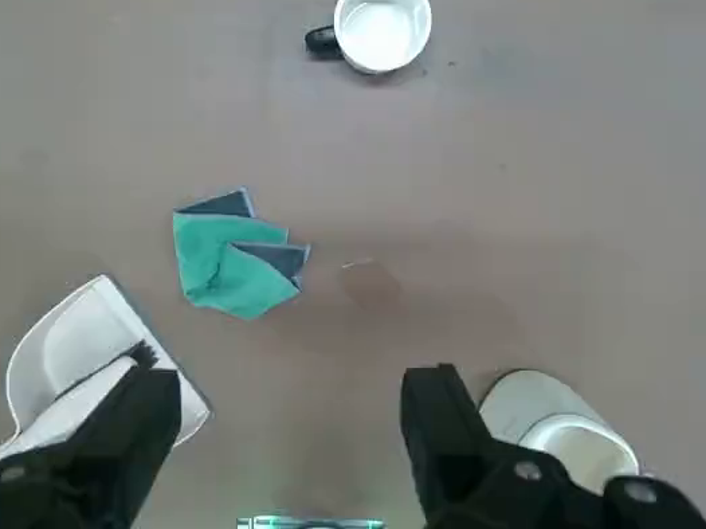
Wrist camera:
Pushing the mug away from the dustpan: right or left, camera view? Right
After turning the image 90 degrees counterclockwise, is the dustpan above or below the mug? Below
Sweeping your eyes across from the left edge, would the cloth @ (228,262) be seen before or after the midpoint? Before
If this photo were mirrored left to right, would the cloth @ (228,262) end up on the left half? No
